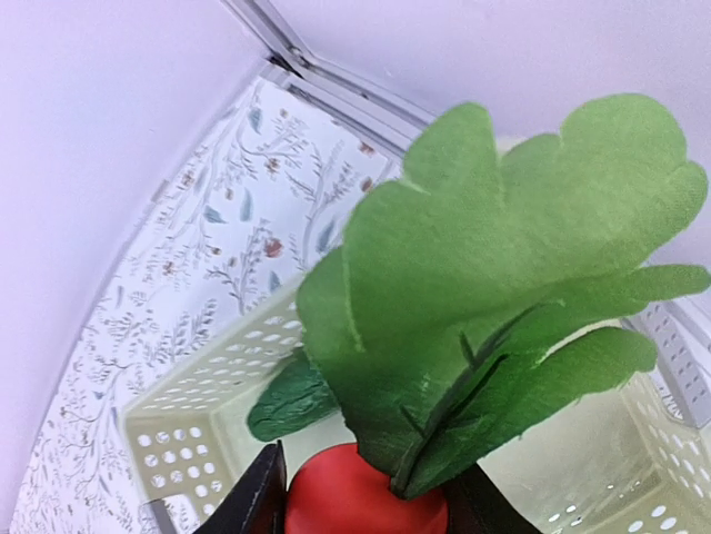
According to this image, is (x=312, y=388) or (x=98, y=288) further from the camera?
(x=98, y=288)

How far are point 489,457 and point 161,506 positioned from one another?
207mm

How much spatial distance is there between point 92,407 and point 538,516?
45.5cm

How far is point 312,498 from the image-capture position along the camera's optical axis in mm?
72

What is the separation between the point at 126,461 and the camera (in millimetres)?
310

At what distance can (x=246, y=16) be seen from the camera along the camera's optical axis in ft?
1.038

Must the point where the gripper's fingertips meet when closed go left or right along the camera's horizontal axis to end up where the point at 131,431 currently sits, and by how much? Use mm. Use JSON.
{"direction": "left", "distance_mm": 152}

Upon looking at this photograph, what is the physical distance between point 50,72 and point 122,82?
0.075m

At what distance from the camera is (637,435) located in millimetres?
157

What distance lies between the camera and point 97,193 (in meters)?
0.337

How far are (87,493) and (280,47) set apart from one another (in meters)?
0.585

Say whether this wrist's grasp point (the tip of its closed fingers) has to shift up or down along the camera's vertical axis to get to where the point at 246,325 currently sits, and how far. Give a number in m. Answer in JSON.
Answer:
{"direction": "up", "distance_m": 0.023}

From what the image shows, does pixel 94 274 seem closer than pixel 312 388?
No

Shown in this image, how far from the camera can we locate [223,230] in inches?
12.31

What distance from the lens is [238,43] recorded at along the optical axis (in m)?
0.346

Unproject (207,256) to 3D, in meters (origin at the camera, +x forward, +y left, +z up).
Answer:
(0.314, 0.131, 0.007)

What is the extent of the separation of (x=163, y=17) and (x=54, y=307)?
14.10 inches

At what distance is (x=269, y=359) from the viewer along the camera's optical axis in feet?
0.758

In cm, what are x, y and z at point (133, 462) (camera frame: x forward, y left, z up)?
(19.5, 14.6, -12.8)

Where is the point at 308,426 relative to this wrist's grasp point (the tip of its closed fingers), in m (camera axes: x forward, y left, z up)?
(0.144, 0.034, -0.056)

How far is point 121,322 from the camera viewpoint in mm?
351

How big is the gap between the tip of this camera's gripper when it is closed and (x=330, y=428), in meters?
0.149

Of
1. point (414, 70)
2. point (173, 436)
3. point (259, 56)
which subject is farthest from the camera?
point (259, 56)

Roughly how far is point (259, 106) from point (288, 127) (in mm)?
51

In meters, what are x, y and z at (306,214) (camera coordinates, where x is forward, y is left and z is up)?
(0.280, 0.038, 0.038)

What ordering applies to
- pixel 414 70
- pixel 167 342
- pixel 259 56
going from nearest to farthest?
pixel 414 70
pixel 167 342
pixel 259 56

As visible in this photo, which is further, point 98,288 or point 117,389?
point 98,288
